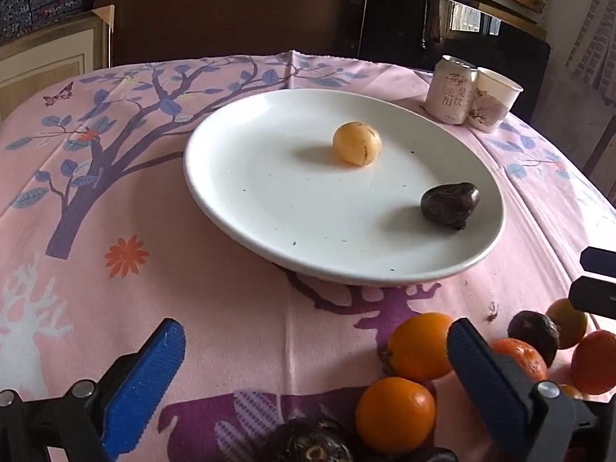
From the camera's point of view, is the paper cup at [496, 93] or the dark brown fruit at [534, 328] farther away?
the paper cup
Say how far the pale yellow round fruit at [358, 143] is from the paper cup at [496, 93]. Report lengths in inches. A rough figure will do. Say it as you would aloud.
ten inches
